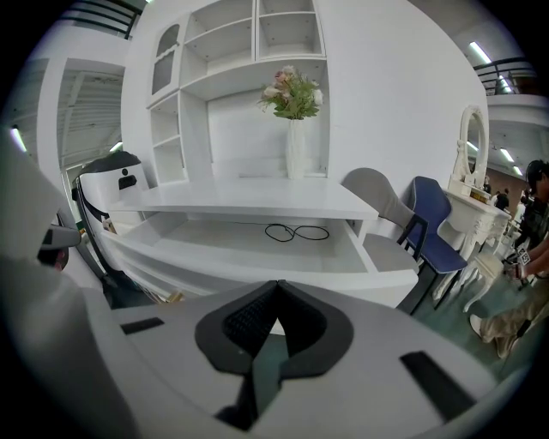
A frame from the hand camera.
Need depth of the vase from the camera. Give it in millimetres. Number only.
405

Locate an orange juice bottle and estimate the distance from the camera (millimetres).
No orange juice bottle visible

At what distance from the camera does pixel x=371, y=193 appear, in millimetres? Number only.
662

